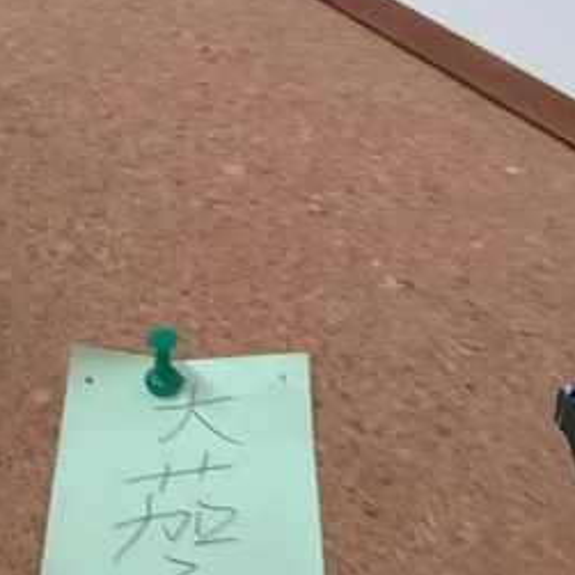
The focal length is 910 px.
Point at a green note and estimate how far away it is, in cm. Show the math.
Pixel: (184, 544)
Endpoints: (47, 532), (321, 543)
Size in the image = sqrt((321 - 47)^2 + (543 - 532)^2) = 274 px
Real size: about 4.9 cm
Depth = focal length * real size / size in the image = 910 * 4.9 / 274 = 16.3 cm
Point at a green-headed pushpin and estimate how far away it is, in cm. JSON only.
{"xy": [163, 379], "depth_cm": 18.3}
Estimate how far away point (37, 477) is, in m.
0.171
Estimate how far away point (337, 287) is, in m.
0.205
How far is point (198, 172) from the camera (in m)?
0.232
